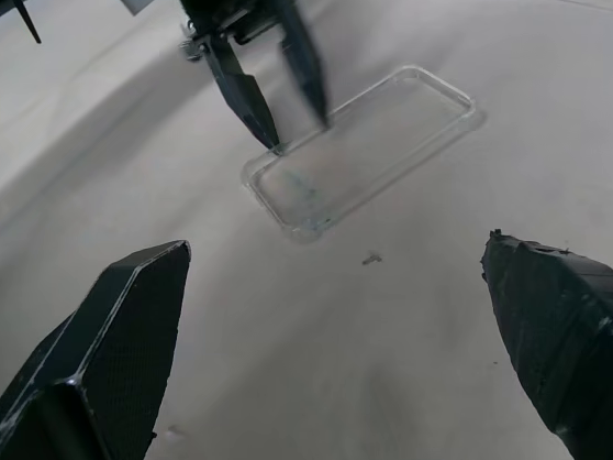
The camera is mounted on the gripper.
Looking at this photo, what's the depth of the point at (173, 304)?
Seen from the camera, the point at (173, 304) lies at a depth of 9.0 cm.
Looking at this photo, what's the depth of the point at (612, 241)?
Seen from the camera, the point at (612, 241) lies at a depth of 16.0 cm.
Looking at this photo, what's the depth of the point at (536, 309)?
Seen from the camera, the point at (536, 309) lies at a depth of 8.0 cm.
Looking at this photo, what's the depth of the case at (361, 149)?
Seen from the camera, the case at (361, 149) lies at a depth of 22.3 cm.
Looking at this photo, what's the depth of the point at (224, 28)?
Seen from the camera, the point at (224, 28) lies at a depth of 22.2 cm.
Looking at this photo, what's the depth of the point at (416, 134)?
Seen from the camera, the point at (416, 134) lies at a depth of 21.8 cm.
What's the distance from my viewpoint to the point at (333, 1)?
The depth of the point at (333, 1) is 31.9 cm.
What distance is the point at (283, 339) from the camera at?
From the lens, the point at (283, 339) is about 17.6 cm away.
